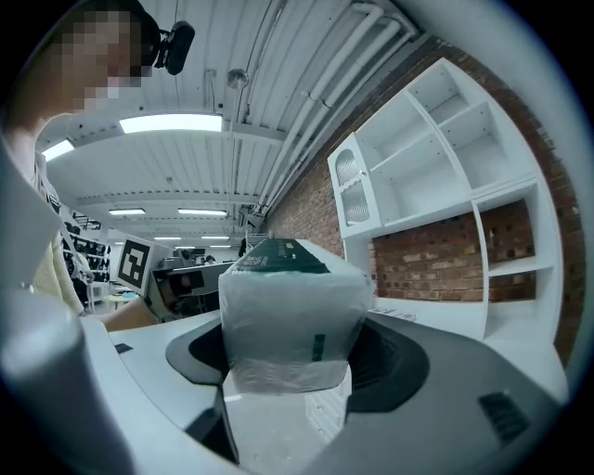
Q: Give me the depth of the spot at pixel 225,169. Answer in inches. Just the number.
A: 93.1
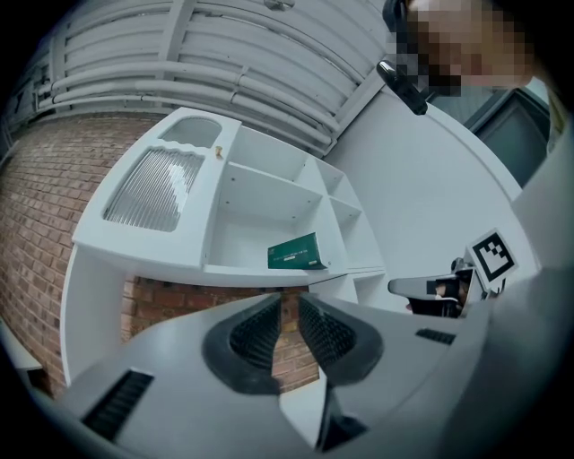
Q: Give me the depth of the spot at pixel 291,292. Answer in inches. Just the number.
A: 23.7
